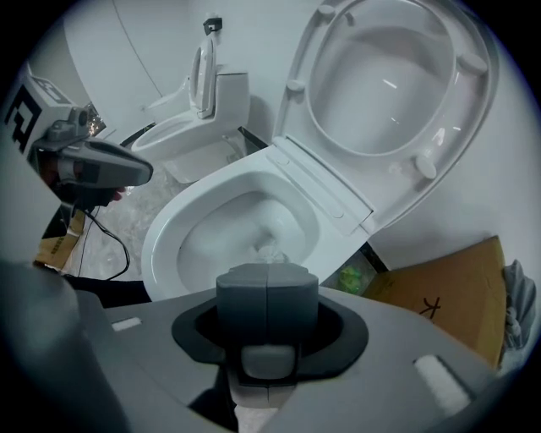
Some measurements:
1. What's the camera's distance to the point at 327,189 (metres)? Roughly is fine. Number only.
0.27
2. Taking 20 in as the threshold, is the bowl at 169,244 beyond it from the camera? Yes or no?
No
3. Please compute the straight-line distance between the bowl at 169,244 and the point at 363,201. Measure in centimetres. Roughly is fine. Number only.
45
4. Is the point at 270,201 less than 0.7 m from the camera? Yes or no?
Yes
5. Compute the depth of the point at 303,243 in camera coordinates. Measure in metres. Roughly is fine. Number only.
0.37
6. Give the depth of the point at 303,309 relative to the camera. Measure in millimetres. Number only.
65
